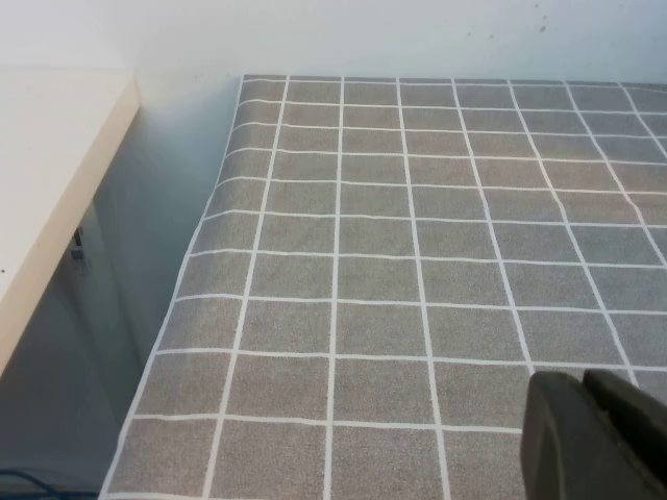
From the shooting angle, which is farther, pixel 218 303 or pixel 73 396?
pixel 73 396

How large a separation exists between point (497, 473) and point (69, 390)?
1.975 ft

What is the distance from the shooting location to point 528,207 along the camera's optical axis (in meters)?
0.444

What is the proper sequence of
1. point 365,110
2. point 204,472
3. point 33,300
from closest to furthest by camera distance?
1. point 204,472
2. point 33,300
3. point 365,110

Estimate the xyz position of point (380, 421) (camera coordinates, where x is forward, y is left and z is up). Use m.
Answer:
(0.305, -0.025, -0.079)

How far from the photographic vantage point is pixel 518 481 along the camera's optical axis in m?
0.285

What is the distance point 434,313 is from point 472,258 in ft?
0.190

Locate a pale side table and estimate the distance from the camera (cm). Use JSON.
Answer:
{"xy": [42, 156], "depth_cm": 47.0}

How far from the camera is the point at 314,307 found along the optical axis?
363 mm

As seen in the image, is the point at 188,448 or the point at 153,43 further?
the point at 153,43

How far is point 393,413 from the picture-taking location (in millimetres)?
309

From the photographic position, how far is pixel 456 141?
512mm

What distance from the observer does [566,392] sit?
0.329ft

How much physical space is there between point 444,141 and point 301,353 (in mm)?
253

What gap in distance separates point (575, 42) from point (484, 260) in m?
0.291

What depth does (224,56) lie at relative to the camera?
0.573m

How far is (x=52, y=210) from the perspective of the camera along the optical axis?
1.375 ft

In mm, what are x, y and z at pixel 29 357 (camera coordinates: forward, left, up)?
(715, 337, -112)
